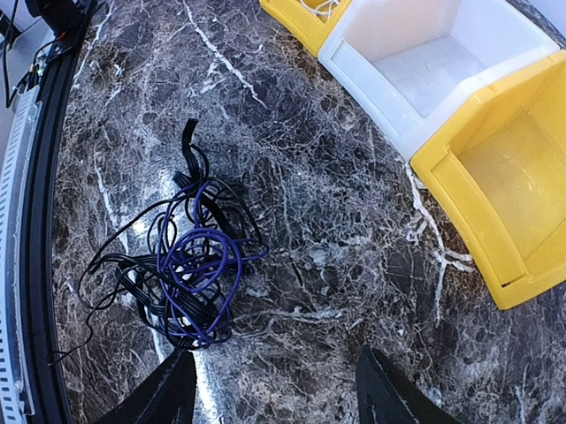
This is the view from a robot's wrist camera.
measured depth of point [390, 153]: 22.4 centimetres
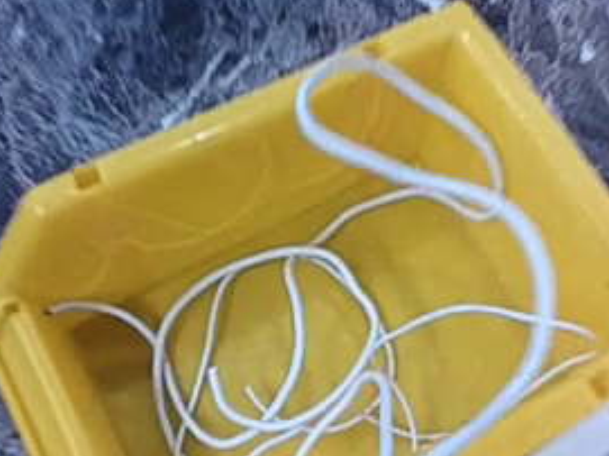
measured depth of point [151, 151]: 20.1 centimetres
